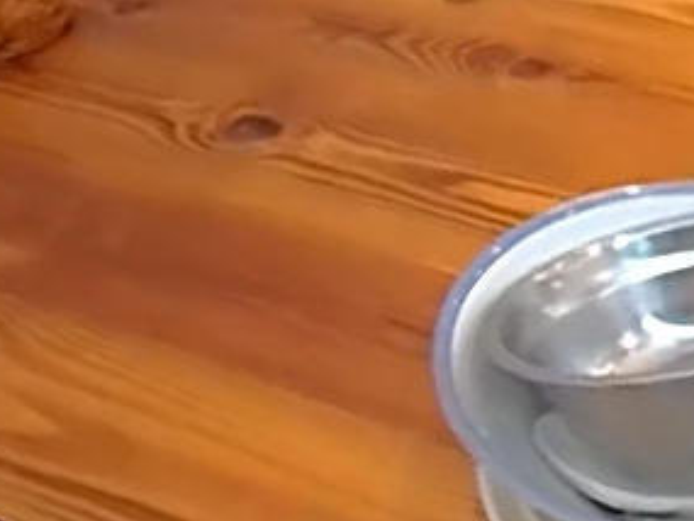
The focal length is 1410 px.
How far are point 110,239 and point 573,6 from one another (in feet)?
1.16

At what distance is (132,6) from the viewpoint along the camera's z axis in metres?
0.97

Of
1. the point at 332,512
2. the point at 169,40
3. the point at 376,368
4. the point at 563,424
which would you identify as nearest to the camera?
the point at 563,424

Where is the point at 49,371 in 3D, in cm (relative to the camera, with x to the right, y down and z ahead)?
(-14.8, 5.5, 72.6)

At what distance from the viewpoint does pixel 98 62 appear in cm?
95.5

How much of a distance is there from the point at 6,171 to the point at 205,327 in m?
0.19

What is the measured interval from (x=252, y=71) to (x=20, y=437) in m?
0.31

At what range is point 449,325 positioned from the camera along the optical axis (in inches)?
21.62

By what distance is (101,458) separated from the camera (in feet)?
2.22

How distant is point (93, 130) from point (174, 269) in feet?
0.52

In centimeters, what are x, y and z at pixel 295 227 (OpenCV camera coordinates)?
(-2.8, -1.8, 78.8)

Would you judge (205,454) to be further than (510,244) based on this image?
Yes

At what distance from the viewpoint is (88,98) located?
92.6cm

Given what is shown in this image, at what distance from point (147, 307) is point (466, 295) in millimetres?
243

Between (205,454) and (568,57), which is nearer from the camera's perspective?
(205,454)

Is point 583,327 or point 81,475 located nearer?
point 583,327

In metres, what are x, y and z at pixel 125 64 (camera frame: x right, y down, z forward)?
(-0.146, -0.130, 0.946)

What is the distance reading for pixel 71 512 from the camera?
650 millimetres

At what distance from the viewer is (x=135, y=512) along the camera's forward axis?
2.118 feet

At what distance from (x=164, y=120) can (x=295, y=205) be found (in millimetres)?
131

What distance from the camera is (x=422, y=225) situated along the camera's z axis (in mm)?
775

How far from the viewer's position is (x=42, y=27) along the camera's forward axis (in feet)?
3.21

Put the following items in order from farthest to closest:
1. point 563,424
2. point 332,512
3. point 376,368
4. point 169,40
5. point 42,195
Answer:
point 169,40, point 42,195, point 376,368, point 332,512, point 563,424
